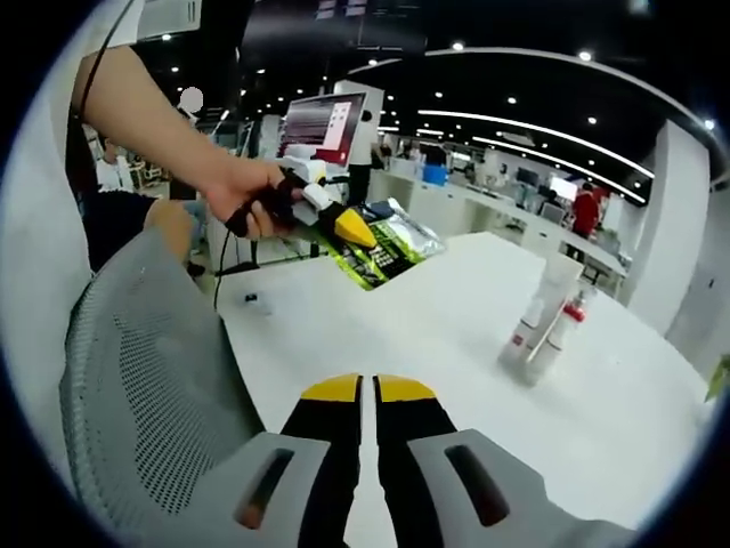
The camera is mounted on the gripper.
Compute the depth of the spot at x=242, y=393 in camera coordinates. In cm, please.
That's 23.6 centimeters.
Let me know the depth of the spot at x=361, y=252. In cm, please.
Depth: 25.4 centimeters.
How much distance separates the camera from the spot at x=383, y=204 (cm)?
It's 33.0 centimeters away.
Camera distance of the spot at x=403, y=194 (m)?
4.000 meters.
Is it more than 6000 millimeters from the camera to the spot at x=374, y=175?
No
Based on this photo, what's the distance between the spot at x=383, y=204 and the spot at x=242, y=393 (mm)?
Somewhere around 311 millimeters.
